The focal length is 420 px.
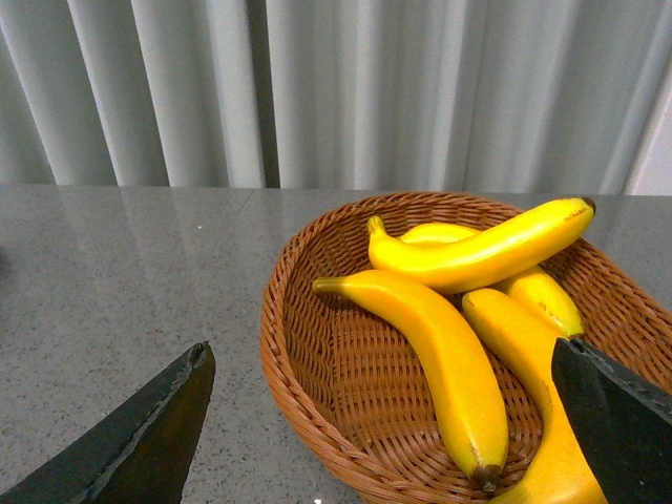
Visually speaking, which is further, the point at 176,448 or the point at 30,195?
the point at 30,195

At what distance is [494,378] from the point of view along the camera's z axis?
24.6 cm

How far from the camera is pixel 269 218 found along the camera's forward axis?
0.541 meters

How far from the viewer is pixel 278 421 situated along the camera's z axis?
0.270 metres

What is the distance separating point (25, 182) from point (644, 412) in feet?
2.783

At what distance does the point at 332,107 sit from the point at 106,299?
0.401 metres

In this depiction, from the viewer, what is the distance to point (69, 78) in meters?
0.596

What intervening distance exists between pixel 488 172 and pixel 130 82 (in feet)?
1.812

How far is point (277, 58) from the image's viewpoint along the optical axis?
0.547m

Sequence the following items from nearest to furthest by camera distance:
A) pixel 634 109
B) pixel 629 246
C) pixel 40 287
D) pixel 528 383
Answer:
pixel 528 383 < pixel 40 287 < pixel 629 246 < pixel 634 109

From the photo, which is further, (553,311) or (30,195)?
(30,195)

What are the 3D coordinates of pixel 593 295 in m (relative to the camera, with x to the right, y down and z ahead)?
(0.196, 0.029, 0.316)

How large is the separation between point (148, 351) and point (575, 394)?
31.1 centimetres

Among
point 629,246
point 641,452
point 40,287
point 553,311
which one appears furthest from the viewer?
point 629,246

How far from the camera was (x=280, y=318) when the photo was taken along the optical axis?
26.3 centimetres

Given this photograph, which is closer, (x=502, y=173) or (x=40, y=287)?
(x=40, y=287)

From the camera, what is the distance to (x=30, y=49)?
56.4cm

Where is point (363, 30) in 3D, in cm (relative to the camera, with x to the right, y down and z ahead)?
(3.4, -28.8, 52.8)

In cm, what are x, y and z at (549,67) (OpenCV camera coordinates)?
(28.5, -25.4, 55.5)

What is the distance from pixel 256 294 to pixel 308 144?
312mm

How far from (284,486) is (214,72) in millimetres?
550

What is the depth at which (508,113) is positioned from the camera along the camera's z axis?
0.606 meters

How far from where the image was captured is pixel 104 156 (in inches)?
25.97
